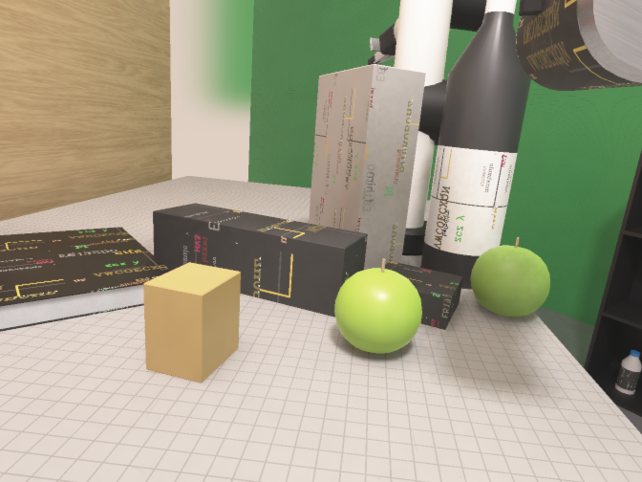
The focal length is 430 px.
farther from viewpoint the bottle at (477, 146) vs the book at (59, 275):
the bottle
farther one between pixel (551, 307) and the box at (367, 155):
pixel (551, 307)
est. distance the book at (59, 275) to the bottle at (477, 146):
412 millimetres
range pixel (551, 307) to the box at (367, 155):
2262 millimetres
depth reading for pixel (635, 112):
1865 millimetres
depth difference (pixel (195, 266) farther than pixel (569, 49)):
131 millimetres
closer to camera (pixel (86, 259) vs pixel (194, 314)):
pixel (194, 314)
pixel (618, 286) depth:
1495 millimetres
